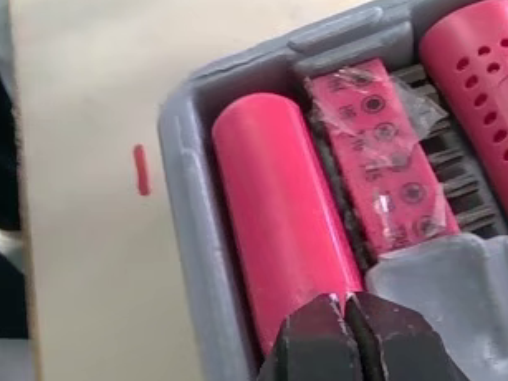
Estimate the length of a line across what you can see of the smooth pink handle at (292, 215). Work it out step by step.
Physical size ≈ 1.9 cm
Edge pixels: (232, 232), (333, 205)
Size in pixels = √((333 - 232)² + (232 - 205)²) = 105 px
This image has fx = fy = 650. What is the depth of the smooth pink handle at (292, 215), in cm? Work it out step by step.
Distance from the camera = focal length × physical size / size in pixels = 650 × 1.9 / 105 = 11.8 cm
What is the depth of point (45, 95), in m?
0.17
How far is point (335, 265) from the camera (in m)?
0.11
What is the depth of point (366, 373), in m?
0.07
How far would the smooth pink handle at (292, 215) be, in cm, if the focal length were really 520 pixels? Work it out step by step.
Distance from the camera = focal length × physical size / size in pixels = 520 × 1.9 / 105 = 9.4 cm
